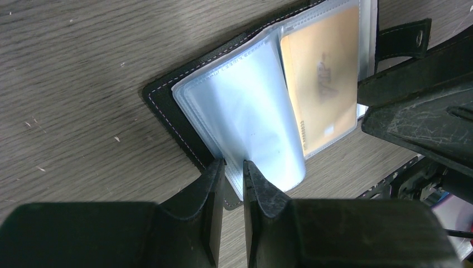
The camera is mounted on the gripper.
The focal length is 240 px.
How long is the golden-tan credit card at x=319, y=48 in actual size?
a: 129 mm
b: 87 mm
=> b
